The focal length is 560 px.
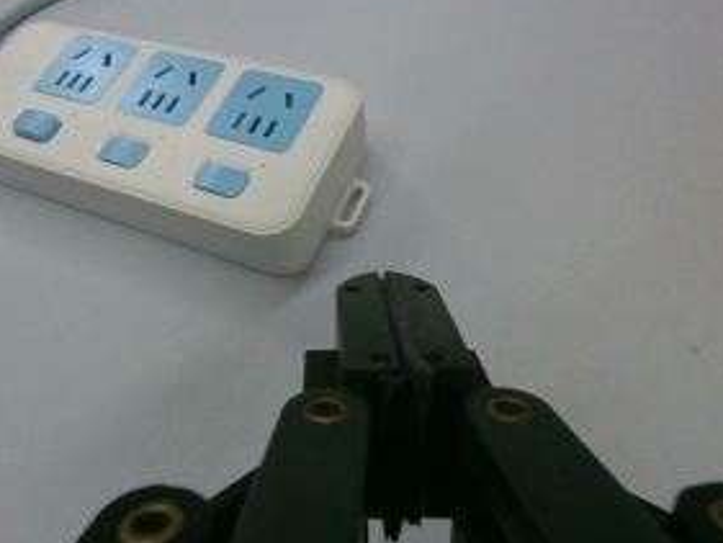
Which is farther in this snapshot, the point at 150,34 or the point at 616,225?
the point at 150,34

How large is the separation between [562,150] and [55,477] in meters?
0.21

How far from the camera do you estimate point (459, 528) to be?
0.253 feet

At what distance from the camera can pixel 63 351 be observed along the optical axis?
7.62 inches

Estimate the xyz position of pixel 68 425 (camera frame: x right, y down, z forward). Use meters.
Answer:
(-0.098, 0.052, 0.180)

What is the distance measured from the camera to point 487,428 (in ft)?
0.23

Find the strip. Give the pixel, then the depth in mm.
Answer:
(165, 127), 201 mm

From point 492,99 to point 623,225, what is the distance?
0.07 metres

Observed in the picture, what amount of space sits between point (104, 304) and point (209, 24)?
0.15 metres

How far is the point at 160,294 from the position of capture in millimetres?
202

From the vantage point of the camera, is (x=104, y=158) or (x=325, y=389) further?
(x=104, y=158)

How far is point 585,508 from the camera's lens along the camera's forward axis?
56 mm

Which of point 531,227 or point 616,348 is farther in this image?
point 531,227

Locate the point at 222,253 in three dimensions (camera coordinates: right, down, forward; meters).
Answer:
(-0.050, -0.006, 0.200)

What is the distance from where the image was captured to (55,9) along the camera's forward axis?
11.61 inches

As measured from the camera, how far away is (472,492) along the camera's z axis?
7.2cm

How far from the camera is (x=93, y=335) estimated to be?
0.642 ft

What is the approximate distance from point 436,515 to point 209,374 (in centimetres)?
12.1
